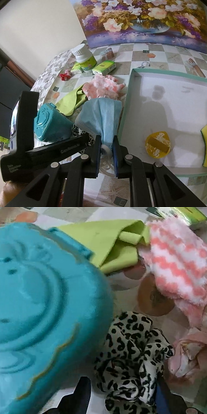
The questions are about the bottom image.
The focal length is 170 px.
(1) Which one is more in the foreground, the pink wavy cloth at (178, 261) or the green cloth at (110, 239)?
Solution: pink wavy cloth
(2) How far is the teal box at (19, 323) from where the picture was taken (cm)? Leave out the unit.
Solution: 5.0
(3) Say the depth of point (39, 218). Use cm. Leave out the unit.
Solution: 17.8
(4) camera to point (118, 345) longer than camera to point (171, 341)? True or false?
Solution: False
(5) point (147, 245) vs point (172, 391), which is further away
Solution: point (147, 245)
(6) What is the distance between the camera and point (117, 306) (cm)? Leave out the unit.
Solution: 15.0
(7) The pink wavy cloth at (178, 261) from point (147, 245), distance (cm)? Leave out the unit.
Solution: 4.6
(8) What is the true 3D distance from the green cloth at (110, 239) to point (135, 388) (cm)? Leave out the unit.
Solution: 13.0
